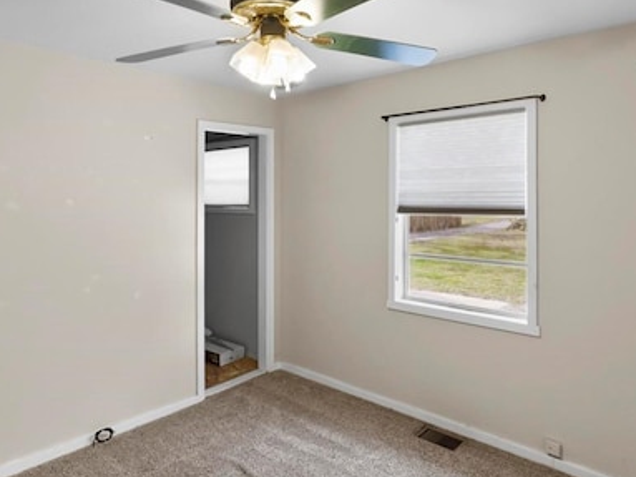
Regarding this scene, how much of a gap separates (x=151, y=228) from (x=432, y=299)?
1.95 metres

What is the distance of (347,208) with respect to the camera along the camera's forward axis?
11.8ft

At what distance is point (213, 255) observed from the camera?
467 centimetres

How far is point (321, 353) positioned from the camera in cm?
389

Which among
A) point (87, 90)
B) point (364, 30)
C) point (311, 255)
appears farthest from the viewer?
point (311, 255)

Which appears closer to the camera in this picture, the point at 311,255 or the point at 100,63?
the point at 100,63

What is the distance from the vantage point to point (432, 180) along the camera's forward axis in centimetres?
310

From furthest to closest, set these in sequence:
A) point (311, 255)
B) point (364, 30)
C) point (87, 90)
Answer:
point (311, 255) → point (87, 90) → point (364, 30)

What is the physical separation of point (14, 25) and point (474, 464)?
130 inches

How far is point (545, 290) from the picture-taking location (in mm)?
2627

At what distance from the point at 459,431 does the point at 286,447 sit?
1.07 m

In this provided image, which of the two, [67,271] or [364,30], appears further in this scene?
[67,271]

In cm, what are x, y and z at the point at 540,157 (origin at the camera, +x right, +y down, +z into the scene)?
(125, -46, 258)

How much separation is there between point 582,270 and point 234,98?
266 cm

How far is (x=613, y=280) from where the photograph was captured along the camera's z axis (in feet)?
7.80

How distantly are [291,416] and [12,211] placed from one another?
6.90ft

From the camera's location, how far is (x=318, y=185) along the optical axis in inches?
149

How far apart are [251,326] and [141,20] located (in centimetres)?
280

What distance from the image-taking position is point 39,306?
2822 mm

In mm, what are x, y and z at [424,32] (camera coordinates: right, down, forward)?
(547, -1059, 2350)

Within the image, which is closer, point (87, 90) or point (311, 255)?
point (87, 90)

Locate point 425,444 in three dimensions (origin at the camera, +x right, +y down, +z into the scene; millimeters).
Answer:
(653, 1221, 2939)

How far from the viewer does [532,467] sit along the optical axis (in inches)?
105
